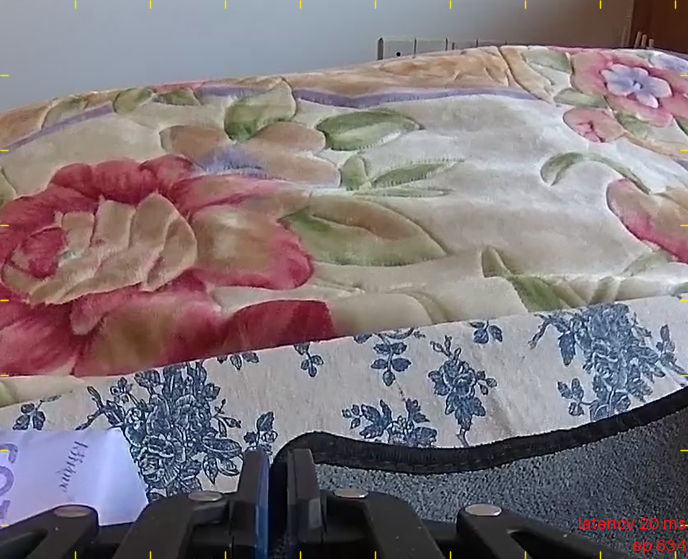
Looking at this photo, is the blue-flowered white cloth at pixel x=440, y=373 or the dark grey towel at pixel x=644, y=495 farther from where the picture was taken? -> blue-flowered white cloth
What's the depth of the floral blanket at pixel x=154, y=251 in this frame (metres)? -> 0.402
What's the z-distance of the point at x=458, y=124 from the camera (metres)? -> 0.567
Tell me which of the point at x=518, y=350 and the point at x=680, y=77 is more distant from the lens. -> point at x=680, y=77
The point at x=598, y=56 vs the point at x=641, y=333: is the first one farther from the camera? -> yes
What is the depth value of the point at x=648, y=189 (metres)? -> 0.493
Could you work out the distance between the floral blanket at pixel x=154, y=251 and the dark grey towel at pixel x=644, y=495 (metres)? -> 0.332
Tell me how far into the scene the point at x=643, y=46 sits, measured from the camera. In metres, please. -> 1.393
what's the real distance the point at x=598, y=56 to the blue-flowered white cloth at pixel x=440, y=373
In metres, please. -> 0.622
